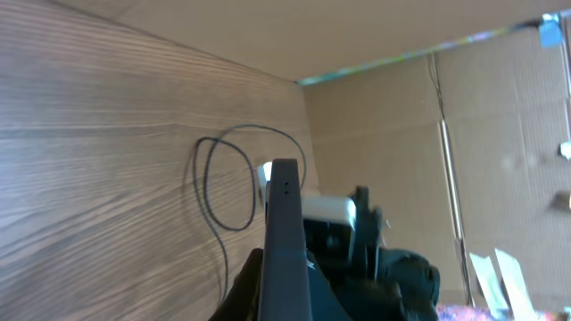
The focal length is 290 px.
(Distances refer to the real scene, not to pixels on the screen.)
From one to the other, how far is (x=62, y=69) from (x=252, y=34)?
0.330m

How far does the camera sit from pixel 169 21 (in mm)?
468

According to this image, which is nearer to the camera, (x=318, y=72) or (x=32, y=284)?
(x=32, y=284)

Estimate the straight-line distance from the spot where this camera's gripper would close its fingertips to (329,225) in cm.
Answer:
11.4

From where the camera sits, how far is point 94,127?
0.389 m

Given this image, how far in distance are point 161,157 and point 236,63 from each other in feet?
1.148

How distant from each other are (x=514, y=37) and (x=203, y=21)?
87.2 centimetres

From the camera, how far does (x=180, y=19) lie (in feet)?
1.537

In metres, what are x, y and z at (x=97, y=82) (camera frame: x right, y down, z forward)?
(-0.264, -0.111, 0.403)

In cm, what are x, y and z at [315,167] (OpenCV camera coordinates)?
(11.1, 2.2, 109.7)

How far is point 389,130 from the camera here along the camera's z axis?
0.982 meters

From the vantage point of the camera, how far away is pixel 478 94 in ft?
2.847

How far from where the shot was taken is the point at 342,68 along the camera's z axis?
36.60 inches

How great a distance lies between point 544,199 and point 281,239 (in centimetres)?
105.8

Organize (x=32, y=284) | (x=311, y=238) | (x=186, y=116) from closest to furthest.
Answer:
1. (x=311, y=238)
2. (x=32, y=284)
3. (x=186, y=116)

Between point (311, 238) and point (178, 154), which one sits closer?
point (311, 238)

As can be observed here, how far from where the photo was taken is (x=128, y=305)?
39.6 cm

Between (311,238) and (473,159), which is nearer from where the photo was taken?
(311,238)

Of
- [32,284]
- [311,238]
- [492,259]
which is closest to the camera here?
[311,238]

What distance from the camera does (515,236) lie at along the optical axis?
33.81 inches

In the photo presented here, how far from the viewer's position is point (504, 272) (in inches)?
34.64

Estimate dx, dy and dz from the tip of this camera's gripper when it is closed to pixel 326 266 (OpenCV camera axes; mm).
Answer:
(33, 47, 127)

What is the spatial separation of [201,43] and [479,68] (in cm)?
80.6

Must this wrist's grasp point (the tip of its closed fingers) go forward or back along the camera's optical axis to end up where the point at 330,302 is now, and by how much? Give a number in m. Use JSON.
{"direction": "back", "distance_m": 0.034}

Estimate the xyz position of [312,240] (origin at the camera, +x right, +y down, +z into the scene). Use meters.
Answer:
(0.020, 0.059, 0.215)

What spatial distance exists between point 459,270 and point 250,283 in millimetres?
1083

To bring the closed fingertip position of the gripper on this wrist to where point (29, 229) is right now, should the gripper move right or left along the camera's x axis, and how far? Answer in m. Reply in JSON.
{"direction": "left", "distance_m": 0.279}
